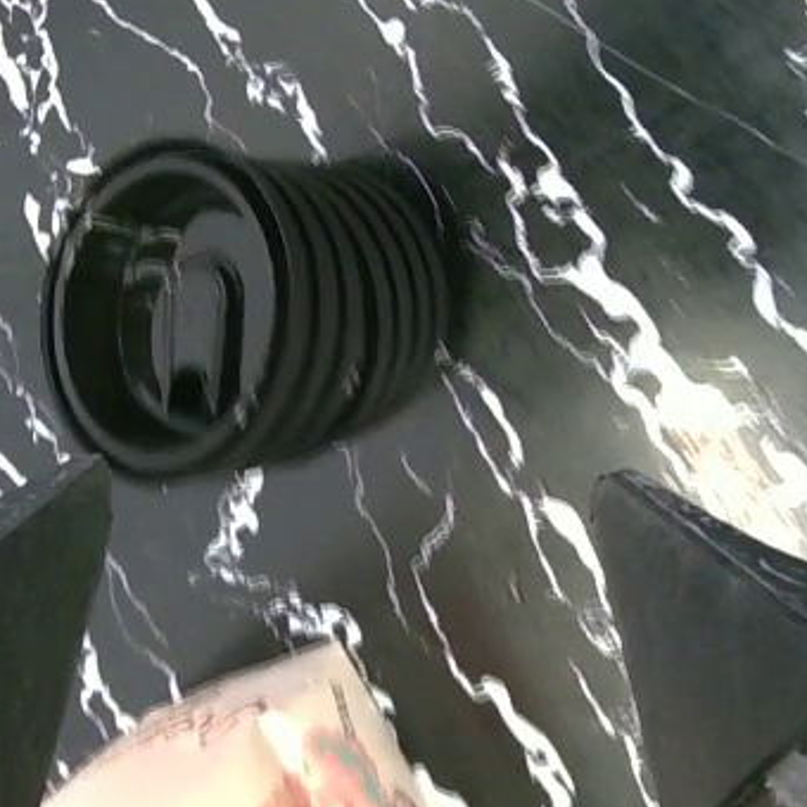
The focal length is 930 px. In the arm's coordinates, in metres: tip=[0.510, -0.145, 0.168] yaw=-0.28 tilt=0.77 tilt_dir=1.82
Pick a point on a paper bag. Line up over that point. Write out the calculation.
Paper bag: at (255, 805)
Where the gripper would land: (573, 334)
Offset right in the picture ≈ -0.071 m
Offset up in the picture ≈ -0.142 m
Picture right, in the arm's axes = (cos(yaw), sin(yaw)) = (cos(-0.28), sin(-0.28)) = (0.961, -0.276)
Picture up, in the arm's axes = (-sin(yaw), cos(yaw)) = (0.276, 0.961)
Move = offset right × picture right + offset up × picture up = -0.071 × (0.961, -0.276) + (-0.142) × (0.276, 0.961) = (-0.107, -0.117) m
Goal = tip + move = (0.510, -0.145) + (-0.107, -0.117) = (0.403, -0.262) m
Length of the move = √((-0.107)² + (-0.117)²) = 0.159 m
Lined up before the move (within 0.02 m)? 0.159 ≥ 0.02, so no
